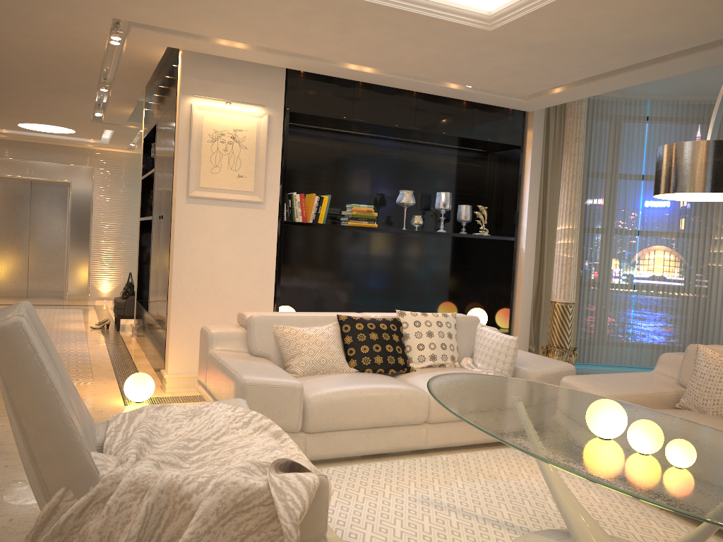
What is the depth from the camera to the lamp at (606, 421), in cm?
230.4
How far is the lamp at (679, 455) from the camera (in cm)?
202.3
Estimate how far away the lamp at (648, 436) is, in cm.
214.8
